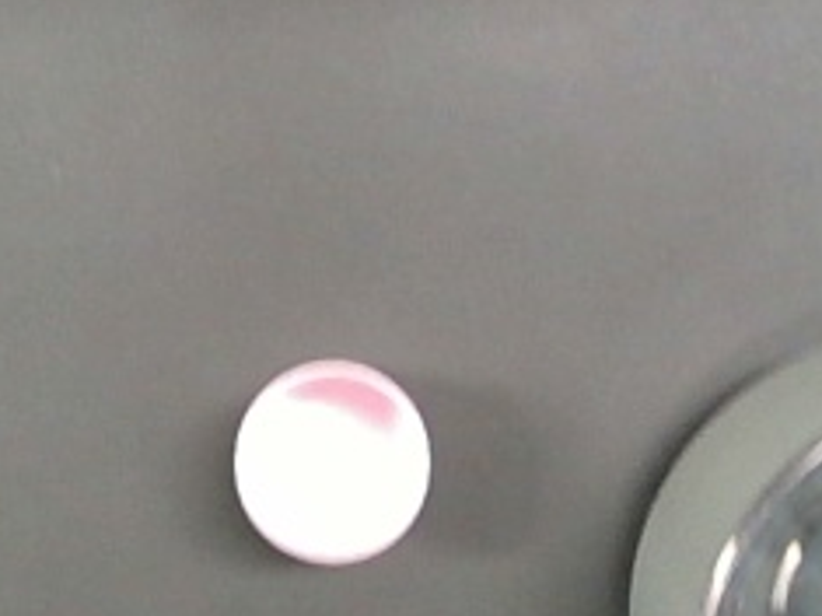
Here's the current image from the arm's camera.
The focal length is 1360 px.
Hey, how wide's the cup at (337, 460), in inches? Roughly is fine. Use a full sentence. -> Side to side, the width of the cup at (337, 460) is about 3in.
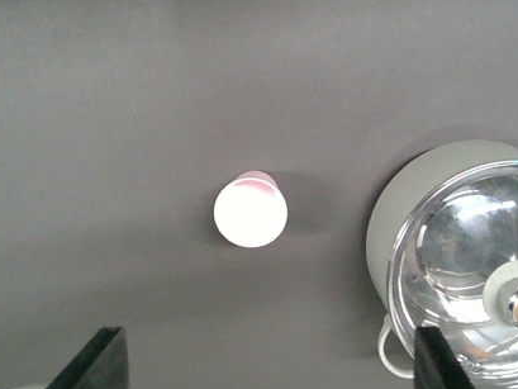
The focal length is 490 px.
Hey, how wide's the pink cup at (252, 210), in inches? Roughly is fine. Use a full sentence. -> Side to side, the width of the pink cup at (252, 210) is about 3in.
